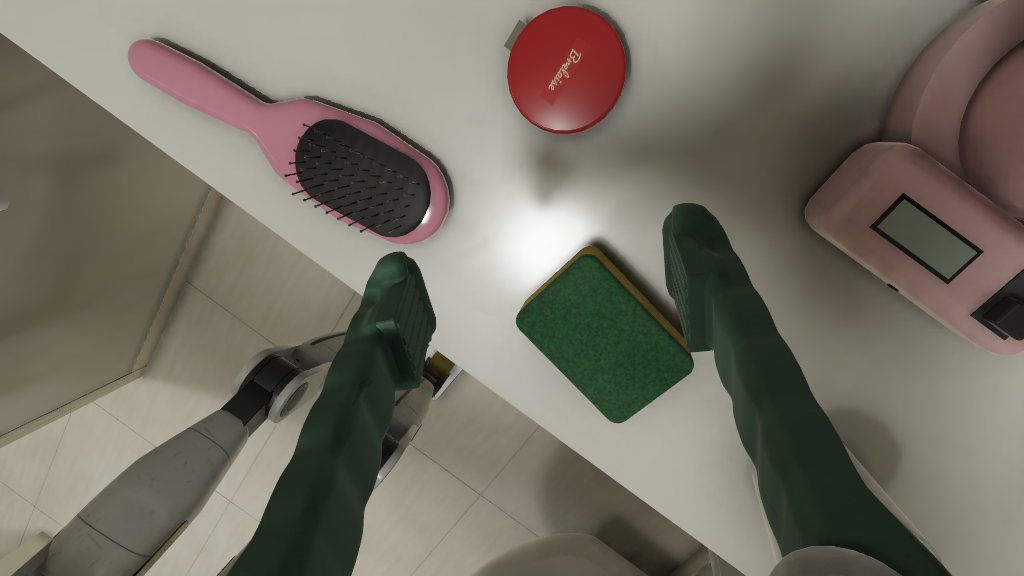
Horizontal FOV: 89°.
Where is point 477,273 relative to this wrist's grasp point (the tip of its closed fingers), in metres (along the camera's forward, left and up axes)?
(0.171, 0.033, 0.005)

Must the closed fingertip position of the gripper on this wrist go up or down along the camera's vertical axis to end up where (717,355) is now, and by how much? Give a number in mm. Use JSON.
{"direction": "down", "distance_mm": 21}

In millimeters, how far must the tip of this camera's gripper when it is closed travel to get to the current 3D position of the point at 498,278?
170

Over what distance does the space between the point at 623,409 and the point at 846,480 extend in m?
0.247

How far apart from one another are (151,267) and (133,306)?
0.129m

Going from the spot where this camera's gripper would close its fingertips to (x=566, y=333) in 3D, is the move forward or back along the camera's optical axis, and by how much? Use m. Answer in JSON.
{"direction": "forward", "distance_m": 0.136}

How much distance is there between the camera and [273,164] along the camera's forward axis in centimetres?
33.6

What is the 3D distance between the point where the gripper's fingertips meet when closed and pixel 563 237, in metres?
0.157

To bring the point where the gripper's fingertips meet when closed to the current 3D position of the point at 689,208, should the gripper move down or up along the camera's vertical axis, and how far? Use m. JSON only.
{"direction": "up", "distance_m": 0.019}

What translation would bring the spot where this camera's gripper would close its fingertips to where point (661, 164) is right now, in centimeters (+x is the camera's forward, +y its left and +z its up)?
(12.9, -7.8, 6.8)

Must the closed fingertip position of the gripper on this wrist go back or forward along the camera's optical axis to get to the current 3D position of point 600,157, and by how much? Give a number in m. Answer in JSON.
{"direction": "forward", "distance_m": 0.134}

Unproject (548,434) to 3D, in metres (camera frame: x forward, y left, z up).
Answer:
(1.377, -0.097, -0.389)

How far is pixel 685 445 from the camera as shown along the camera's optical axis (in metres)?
0.352

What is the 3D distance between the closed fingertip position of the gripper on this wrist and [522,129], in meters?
0.167

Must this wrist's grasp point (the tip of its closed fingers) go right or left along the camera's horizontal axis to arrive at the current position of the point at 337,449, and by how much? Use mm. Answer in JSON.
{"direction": "left", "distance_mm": 47}

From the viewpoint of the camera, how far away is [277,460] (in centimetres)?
159.0

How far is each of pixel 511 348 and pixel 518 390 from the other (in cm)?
3.2

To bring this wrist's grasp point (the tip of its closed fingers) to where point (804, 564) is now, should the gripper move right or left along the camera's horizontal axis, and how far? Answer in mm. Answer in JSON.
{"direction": "right", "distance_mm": 26}

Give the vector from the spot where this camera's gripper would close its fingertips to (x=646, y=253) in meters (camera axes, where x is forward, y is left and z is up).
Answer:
(0.145, -0.073, 0.017)

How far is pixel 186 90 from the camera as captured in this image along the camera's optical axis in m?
0.333
